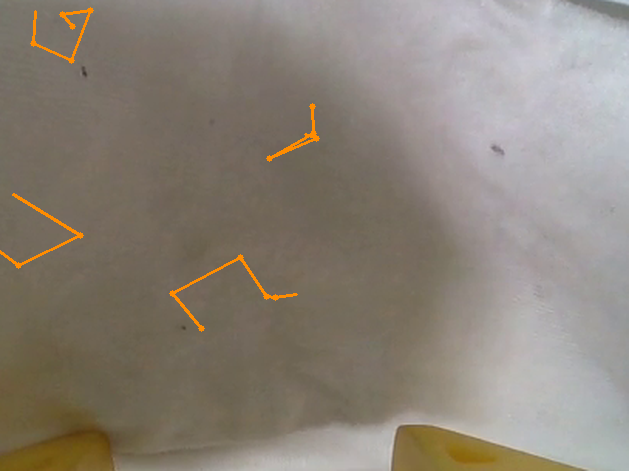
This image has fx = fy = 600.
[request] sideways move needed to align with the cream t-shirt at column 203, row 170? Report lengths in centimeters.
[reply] Left by 0.8 cm
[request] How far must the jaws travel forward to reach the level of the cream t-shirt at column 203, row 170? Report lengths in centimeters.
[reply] About 2.2 cm
